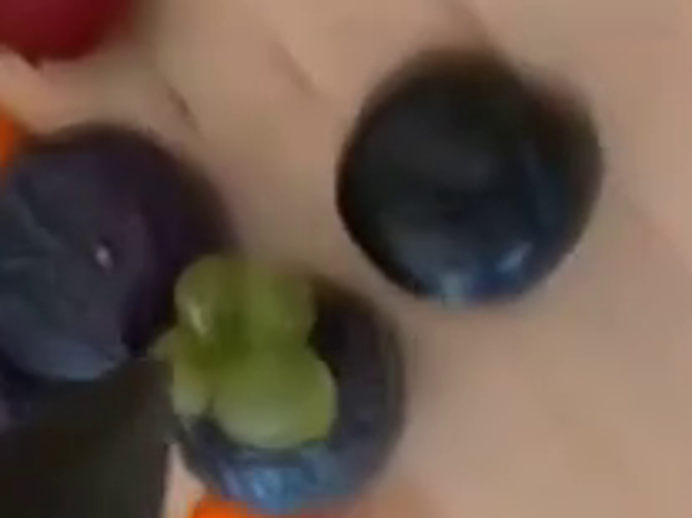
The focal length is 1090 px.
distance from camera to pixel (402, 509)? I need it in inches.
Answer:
approx. 11.8 in
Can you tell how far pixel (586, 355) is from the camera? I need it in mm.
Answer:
approx. 269 mm
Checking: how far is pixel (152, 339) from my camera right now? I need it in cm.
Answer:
approx. 27.5 cm
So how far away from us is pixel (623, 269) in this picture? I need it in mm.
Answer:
approx. 259 mm
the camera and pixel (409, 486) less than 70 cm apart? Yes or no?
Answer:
yes
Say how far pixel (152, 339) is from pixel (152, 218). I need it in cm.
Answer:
approx. 3.1 cm
